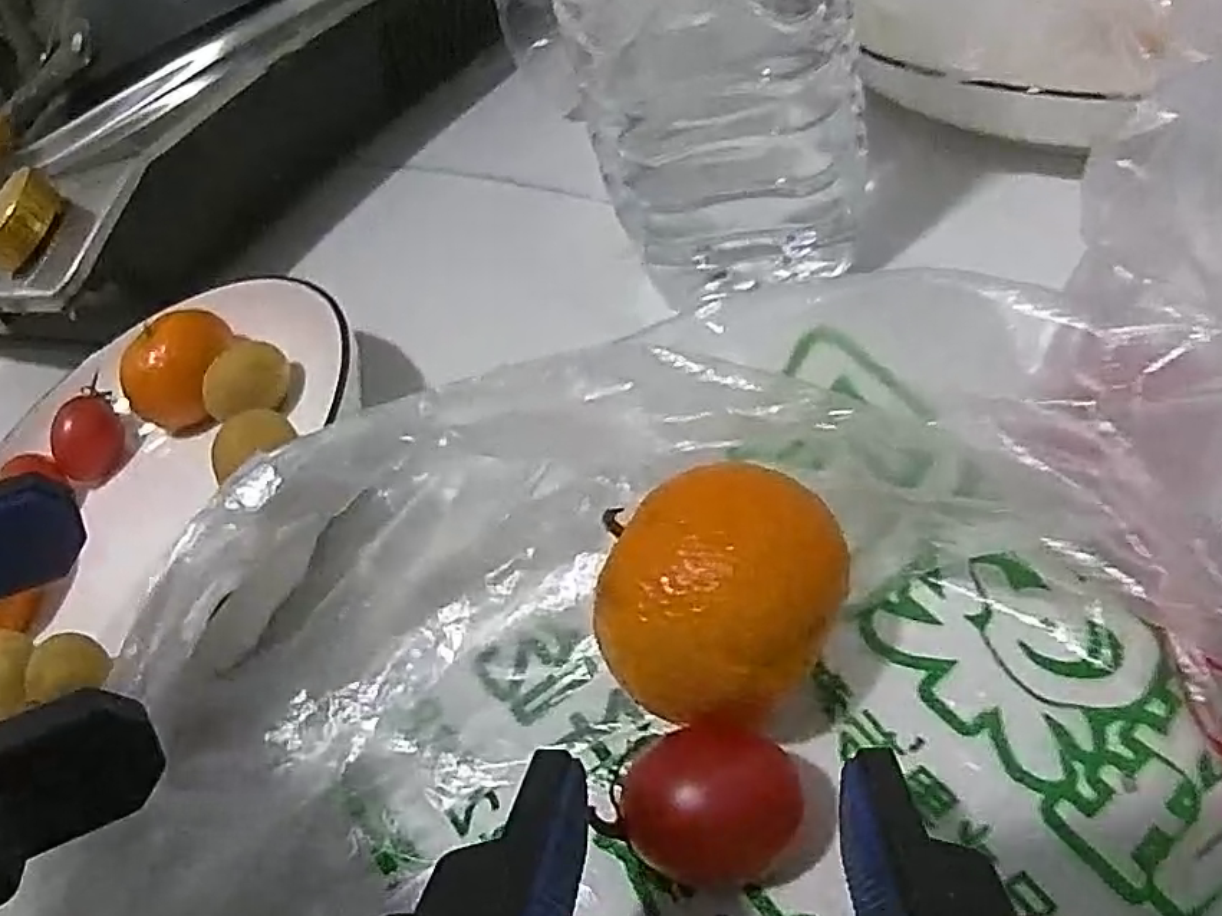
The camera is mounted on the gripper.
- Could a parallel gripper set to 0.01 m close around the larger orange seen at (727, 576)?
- Nope.
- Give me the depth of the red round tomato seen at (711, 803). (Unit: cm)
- Around 12.6 cm.
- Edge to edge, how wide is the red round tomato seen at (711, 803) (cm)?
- Around 2.7 cm.
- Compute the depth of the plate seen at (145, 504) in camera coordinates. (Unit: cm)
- Around 23.2 cm.
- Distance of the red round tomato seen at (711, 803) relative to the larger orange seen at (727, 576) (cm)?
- Around 3.4 cm.
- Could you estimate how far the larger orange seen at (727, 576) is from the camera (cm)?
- Around 13.0 cm.
